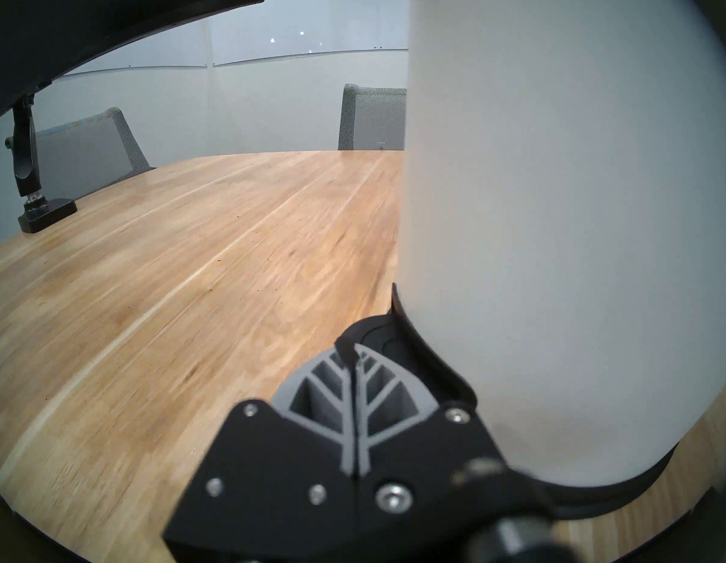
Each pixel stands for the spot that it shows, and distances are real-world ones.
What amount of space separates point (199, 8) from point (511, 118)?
13.50 inches

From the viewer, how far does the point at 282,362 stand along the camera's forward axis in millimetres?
165

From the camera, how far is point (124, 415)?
13.0cm

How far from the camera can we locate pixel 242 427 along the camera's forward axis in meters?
0.069

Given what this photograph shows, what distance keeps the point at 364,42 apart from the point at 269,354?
8.914ft

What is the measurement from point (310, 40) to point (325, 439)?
2.830 meters

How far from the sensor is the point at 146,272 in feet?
0.817

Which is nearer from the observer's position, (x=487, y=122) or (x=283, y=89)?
(x=487, y=122)

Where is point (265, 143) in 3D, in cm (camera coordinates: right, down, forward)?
(-88.5, -125.2, 253.5)

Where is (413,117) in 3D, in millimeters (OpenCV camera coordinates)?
(18, -57, 97)

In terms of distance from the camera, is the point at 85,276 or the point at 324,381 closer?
the point at 324,381

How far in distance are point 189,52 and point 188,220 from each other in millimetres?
2619

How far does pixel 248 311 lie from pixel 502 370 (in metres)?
0.170

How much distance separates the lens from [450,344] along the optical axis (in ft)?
0.332

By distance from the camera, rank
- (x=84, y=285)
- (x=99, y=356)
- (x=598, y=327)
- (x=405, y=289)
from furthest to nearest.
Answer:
(x=84, y=285)
(x=99, y=356)
(x=405, y=289)
(x=598, y=327)

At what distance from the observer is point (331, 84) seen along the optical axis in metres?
2.238

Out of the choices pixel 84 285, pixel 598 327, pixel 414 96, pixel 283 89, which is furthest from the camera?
pixel 283 89

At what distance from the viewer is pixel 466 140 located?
0.243 ft

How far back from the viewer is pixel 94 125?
30.37 inches

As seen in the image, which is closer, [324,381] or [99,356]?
[324,381]

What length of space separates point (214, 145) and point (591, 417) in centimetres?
318.2

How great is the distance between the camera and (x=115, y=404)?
0.135 m

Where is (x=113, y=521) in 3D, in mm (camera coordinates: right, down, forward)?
(-101, 100, 87)
